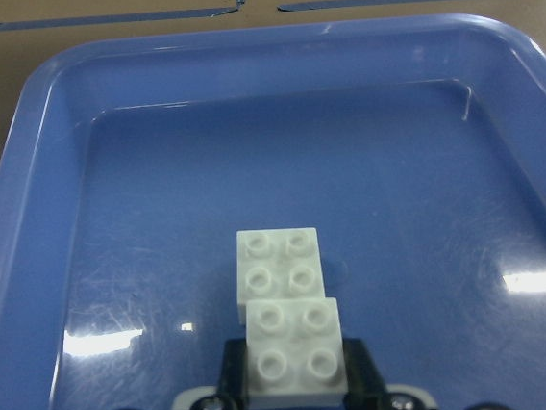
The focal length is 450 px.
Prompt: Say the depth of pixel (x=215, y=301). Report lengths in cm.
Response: 18.1 cm

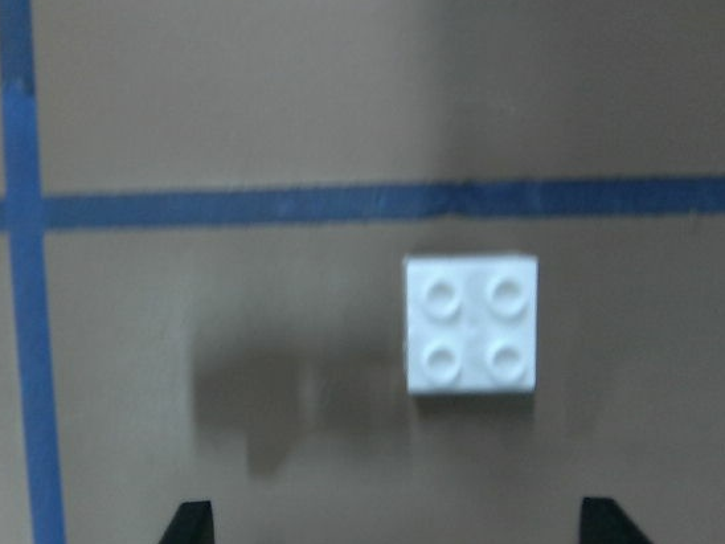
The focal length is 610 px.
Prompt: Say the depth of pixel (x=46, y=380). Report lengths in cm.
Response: 17.6 cm

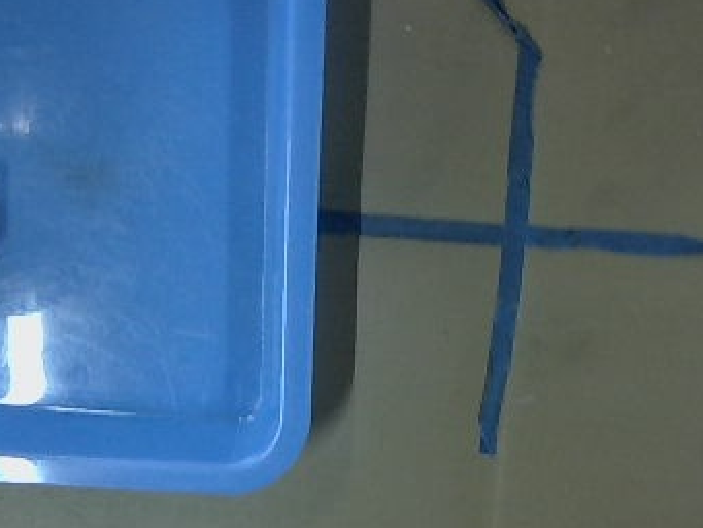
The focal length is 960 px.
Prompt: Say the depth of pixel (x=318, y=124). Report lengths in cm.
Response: 37.4 cm

